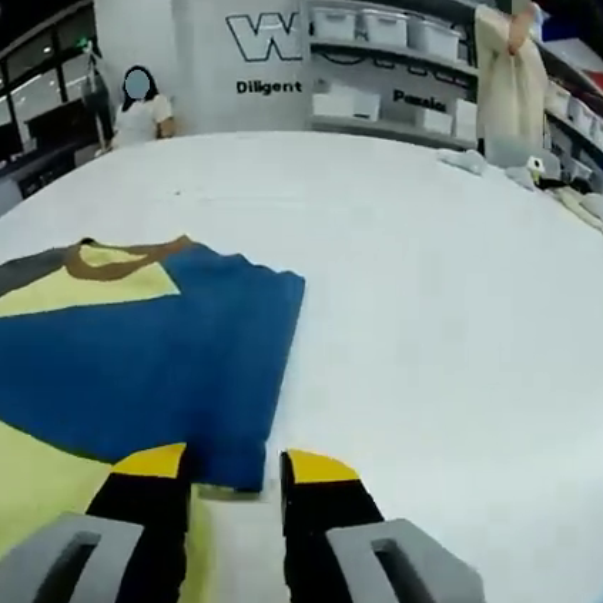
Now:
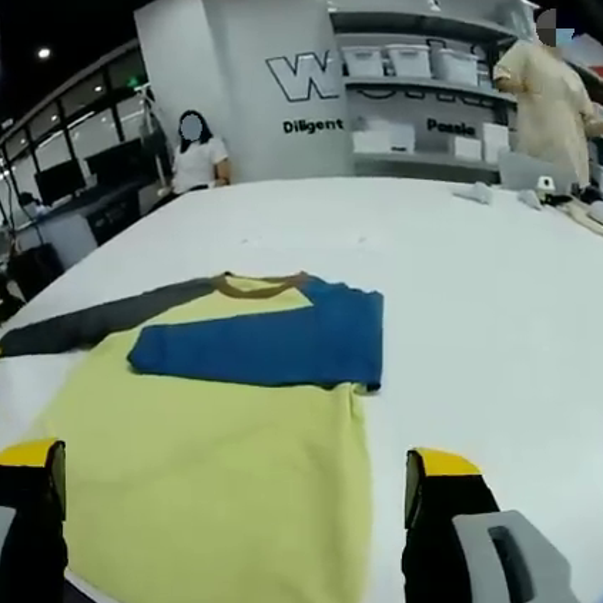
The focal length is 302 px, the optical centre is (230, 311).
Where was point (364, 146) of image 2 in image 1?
[324, 109]
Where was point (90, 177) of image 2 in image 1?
[29, 141]
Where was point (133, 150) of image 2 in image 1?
[75, 111]
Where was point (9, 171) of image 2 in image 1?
out of view
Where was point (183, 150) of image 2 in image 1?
[125, 108]
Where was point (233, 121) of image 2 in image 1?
[182, 79]
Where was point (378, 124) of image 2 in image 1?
[341, 89]
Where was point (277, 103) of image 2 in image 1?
[232, 62]
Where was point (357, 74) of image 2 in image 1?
[324, 36]
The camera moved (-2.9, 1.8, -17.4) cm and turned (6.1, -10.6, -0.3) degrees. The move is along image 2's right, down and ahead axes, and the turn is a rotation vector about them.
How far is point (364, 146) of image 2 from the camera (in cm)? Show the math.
Same point in image 1: (324, 109)
Lens distortion: too large to triangulate
Depth ≈ 166.6 cm
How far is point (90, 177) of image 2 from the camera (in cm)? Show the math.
Same point in image 1: (29, 141)
Lens distortion: too large to triangulate
Depth ≈ 344.9 cm
